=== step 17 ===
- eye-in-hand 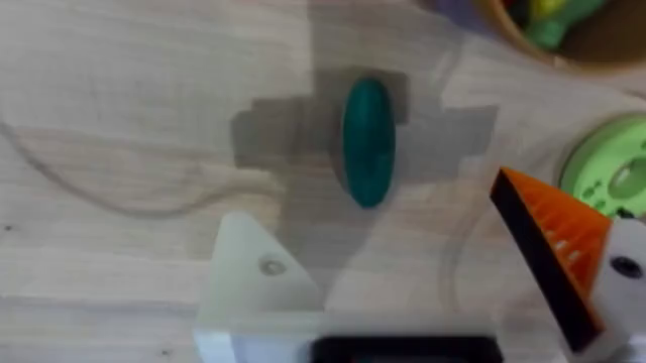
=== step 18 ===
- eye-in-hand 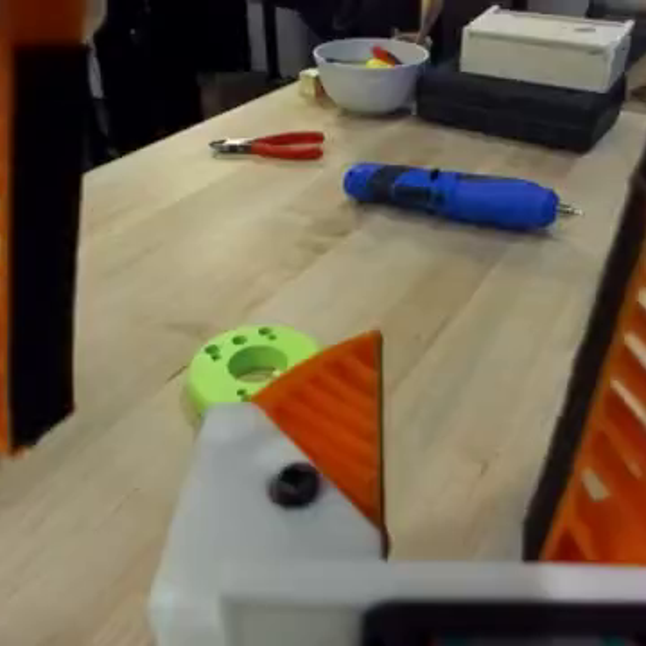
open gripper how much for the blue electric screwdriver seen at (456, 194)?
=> The blue electric screwdriver seen at (456, 194) is approximately 46 mm in width.
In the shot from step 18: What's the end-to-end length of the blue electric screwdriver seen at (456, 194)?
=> Based on the photo, the length of the blue electric screwdriver seen at (456, 194) is estimated at 211 mm.
